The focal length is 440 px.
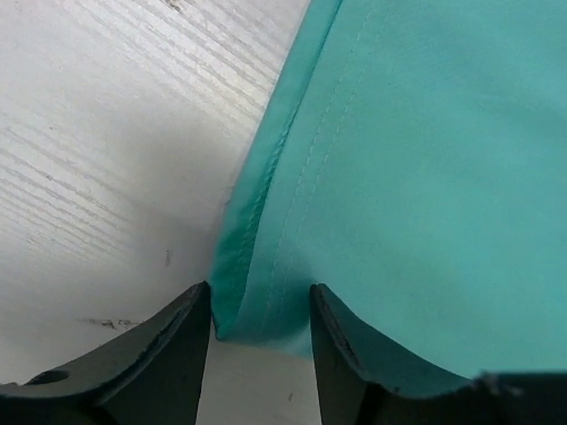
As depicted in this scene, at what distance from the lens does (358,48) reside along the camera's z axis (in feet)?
0.468

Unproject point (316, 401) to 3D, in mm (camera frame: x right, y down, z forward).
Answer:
(13, 73, 165)

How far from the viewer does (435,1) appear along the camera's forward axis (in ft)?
0.475

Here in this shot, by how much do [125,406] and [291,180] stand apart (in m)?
0.096

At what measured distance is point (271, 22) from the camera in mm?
136

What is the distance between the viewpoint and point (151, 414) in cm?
7.4

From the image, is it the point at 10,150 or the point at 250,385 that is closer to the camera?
the point at 10,150

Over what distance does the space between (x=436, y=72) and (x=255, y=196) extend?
7.3 cm

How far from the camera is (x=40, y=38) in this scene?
0.404 ft

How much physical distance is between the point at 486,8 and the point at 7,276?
177mm

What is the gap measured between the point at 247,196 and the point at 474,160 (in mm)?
83

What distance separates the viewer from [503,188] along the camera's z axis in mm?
163

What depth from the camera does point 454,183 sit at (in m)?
0.158

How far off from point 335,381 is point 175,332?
0.126 ft

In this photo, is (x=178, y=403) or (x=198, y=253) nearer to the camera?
(x=178, y=403)

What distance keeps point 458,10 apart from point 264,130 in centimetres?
7.5

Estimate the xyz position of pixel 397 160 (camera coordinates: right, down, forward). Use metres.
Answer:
(0.039, -0.018, 0.152)

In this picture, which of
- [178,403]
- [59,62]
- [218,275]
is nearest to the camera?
[178,403]

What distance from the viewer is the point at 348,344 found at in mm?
88

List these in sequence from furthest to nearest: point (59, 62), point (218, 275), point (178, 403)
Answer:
1. point (218, 275)
2. point (59, 62)
3. point (178, 403)

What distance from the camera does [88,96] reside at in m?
0.128

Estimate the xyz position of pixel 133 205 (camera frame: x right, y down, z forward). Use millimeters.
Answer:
(-47, -2, 137)

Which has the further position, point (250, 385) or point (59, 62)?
point (250, 385)
